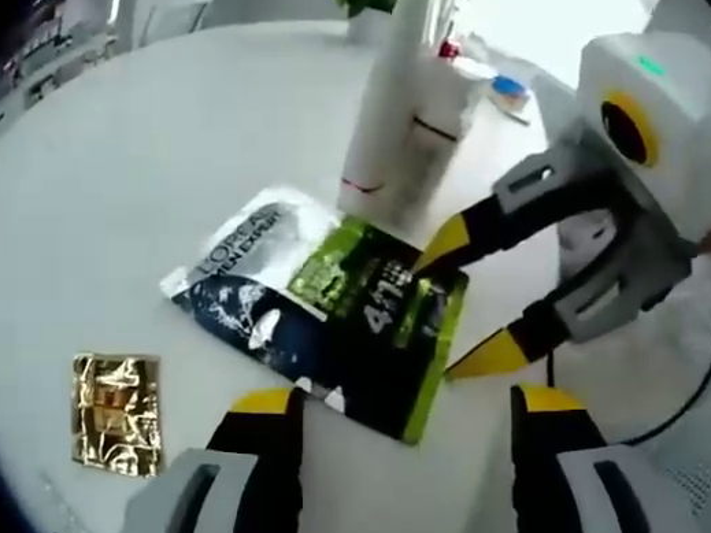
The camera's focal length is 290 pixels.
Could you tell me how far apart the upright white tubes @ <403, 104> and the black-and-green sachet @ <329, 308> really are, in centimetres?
~11.5 centimetres
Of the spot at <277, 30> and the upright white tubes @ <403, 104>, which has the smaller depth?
the upright white tubes @ <403, 104>
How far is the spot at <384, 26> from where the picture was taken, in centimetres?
~64.7 centimetres
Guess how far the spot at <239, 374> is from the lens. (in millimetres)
~126 millimetres
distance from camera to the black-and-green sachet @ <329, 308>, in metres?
~0.154 metres
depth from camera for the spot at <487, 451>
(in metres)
~0.119 metres
